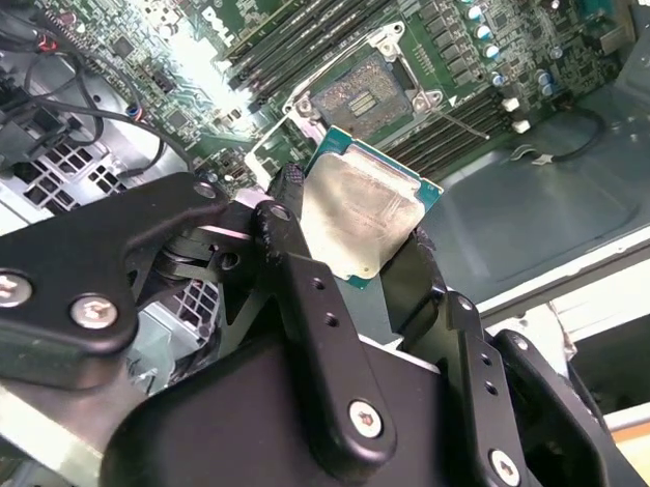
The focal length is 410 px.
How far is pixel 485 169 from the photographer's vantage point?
32.3 centimetres

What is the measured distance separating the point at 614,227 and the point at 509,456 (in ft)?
0.629

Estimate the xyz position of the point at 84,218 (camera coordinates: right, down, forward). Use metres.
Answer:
(-0.044, -0.005, 0.075)

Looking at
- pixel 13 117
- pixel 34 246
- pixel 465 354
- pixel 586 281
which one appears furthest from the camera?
pixel 13 117

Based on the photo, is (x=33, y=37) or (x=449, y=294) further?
(x=33, y=37)

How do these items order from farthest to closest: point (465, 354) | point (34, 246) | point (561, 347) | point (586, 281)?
point (561, 347) > point (586, 281) > point (465, 354) > point (34, 246)

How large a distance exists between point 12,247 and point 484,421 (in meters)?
0.084

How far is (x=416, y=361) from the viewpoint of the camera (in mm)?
93

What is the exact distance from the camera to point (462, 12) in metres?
0.269

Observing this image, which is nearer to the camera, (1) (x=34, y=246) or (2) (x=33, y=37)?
(1) (x=34, y=246)

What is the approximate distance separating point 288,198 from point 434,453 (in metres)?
0.081

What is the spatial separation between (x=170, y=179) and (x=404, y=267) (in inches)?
3.26

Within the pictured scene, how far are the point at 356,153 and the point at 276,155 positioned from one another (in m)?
0.206

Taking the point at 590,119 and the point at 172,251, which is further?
the point at 590,119

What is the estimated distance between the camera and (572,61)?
285 millimetres

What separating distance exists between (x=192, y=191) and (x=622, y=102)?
271mm

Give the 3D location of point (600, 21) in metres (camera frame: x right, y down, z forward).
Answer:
(0.180, -0.146, 0.266)

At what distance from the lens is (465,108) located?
30.4cm

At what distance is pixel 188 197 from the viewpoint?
9.7 centimetres

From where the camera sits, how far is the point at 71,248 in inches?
2.66

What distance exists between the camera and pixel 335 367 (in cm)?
6.8

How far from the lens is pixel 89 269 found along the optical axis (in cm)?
6.6

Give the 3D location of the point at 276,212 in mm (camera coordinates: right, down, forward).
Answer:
(-13, -8, 112)
